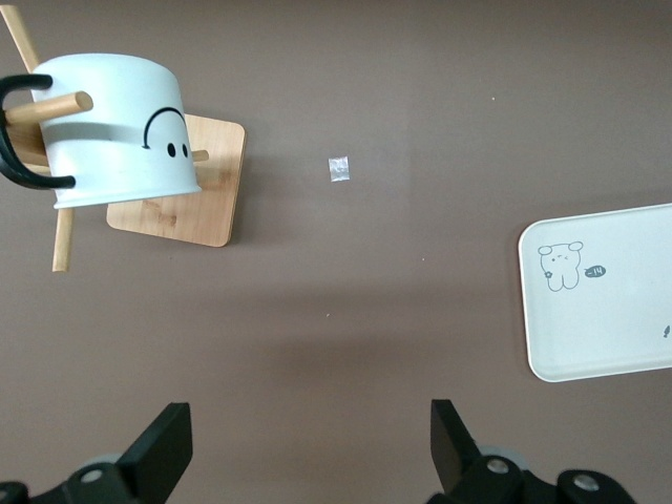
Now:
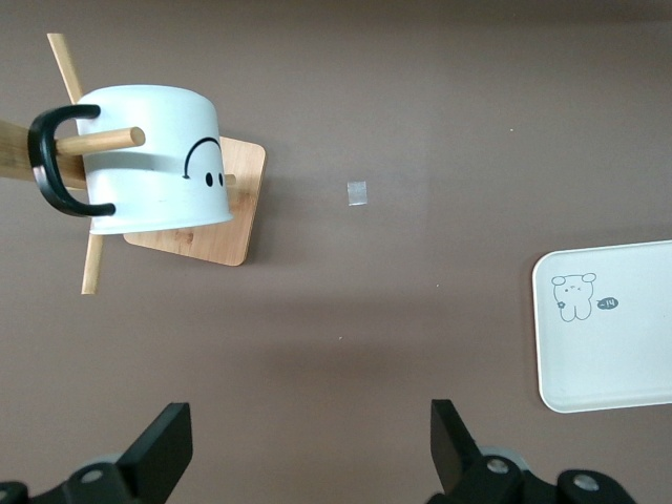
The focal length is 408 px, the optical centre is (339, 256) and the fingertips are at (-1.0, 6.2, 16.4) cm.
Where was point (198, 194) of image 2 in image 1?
[160, 165]
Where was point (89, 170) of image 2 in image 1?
[48, 143]
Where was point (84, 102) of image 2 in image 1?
[36, 72]
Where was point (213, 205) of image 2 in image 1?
[177, 176]
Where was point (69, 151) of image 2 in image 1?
[19, 121]
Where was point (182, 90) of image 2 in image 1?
[138, 59]
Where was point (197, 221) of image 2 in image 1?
[160, 191]
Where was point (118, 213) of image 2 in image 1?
[78, 185]
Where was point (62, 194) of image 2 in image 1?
[16, 167]
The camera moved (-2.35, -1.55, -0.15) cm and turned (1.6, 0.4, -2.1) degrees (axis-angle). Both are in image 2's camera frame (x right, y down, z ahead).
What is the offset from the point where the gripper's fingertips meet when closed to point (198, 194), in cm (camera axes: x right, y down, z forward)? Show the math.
Same point in image 1: (160, 165)
Lens distortion: small
Without the rotation = (160, 165) rotated by (-1.6, -0.4, 2.1) degrees = (161, 170)
Shift in x = 161 − 198 = -37 px
Pixels from centre = 161 − 339 = -178 px
Depth = (focal length × move right − pixels from centre × move ahead) ÷ shift = (408 × (-2.35) − (-178) × (-0.15)) ÷ (-37) = (-958.8 − 26.7) ÷ (-37) = -985.5 ÷ (-37) = 26.6 cm
Right of the camera = (x − centre x) × depth ÷ focal length = (198 − 339) × 26.6 ÷ 408 = -9.2 cm
Down from the camera = (y − centre y) × depth ÷ focal length = (194 − 256) × 26.6 ÷ 408 = -4.0 cm
From the fingertips = (right, down, depth) − fingertips = (-9.2, -4.0, 26.6) − (-1.0, 6.2, 16.4) = (-8.2, -10.2, 10.2) cm
Between the fingers? no
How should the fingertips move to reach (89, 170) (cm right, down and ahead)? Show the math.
Same point in image 1: (48, 143)
Lens distortion: small
Without the rotation = (48, 143) rotated by (-1.6, -0.4, 2.1) degrees = (50, 144)
Shift in x = 50 − 89 = -39 px
Pixels from centre = 50 − 339 = -289 px
Depth = (focal length × move right − pixels from centre × move ahead) ÷ shift = (408 × (-2.35) − (-289) × (-0.15)) ÷ (-39) = (-958.8 − 43.35) ÷ (-39) = -1002.15 ÷ (-39) = 25.7 cm
Right of the camera ≈ -15.9 cm
Down from the camera ≈ -5.5 cm
From the fingertips = (right, down, depth) − fingertips = (-15.9, -5.5, 25.7) − (-1.0, 6.2, 16.4) = (-14.9, -11.7, 9.3) cm
Between the fingers? no
